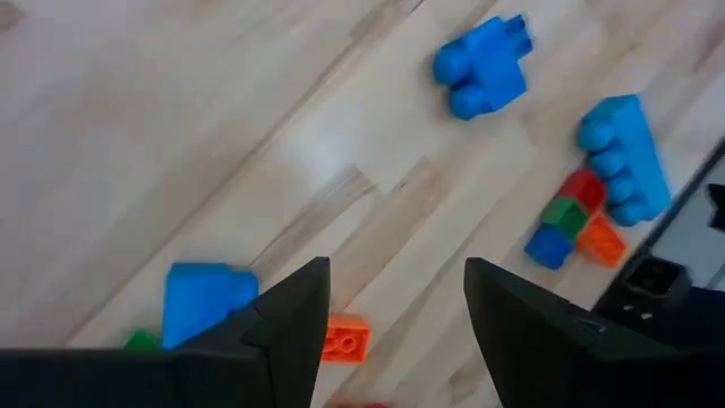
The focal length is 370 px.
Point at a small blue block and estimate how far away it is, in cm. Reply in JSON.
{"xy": [549, 247], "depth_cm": 34.6}
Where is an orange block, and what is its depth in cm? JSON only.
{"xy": [348, 326], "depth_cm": 28.4}
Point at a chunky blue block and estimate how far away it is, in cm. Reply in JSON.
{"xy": [615, 135], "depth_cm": 34.1}
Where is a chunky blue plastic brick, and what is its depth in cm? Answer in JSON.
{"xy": [477, 67], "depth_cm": 27.9}
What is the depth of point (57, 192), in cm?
22.7
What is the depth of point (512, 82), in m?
0.290
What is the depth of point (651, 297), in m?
0.373
